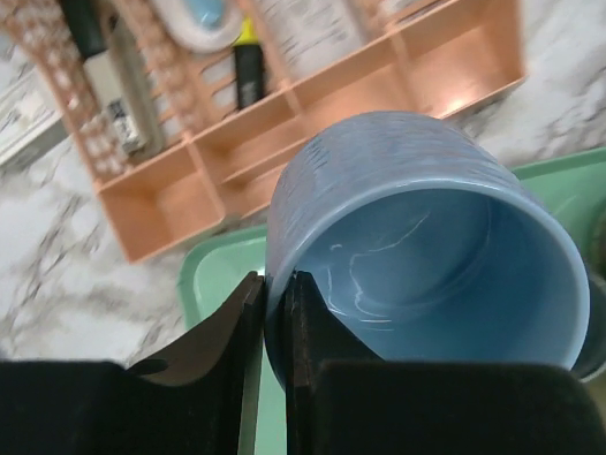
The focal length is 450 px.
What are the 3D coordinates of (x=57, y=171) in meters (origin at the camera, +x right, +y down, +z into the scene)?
(-0.241, -0.055, 0.437)

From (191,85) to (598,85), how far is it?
34.2 centimetres

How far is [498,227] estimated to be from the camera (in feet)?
0.556

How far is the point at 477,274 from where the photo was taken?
17.9 cm

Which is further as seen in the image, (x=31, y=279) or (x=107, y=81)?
(x=31, y=279)

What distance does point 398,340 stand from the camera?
0.183 m

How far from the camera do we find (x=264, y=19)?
38.6cm

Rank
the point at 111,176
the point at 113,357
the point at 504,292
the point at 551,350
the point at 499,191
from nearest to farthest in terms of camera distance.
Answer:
the point at 499,191, the point at 551,350, the point at 504,292, the point at 111,176, the point at 113,357

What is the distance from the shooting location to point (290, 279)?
0.425ft

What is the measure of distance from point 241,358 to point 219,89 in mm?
365

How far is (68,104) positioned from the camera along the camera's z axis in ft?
1.141

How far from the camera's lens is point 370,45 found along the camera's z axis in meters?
0.303

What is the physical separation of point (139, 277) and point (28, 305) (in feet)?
0.415

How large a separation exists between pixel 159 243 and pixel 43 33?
190 millimetres

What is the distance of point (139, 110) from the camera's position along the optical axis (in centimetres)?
39.1

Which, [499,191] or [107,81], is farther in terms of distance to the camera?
[107,81]

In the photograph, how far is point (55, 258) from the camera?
1.447ft

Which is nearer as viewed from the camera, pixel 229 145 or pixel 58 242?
pixel 229 145

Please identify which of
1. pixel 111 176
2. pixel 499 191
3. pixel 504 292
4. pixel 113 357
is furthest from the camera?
pixel 113 357

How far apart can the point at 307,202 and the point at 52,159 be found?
399 mm

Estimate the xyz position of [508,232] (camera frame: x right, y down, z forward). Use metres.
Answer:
(0.074, 0.002, 0.162)

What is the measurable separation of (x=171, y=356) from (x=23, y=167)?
44.7 cm

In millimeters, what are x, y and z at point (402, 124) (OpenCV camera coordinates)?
(32, -33, 148)
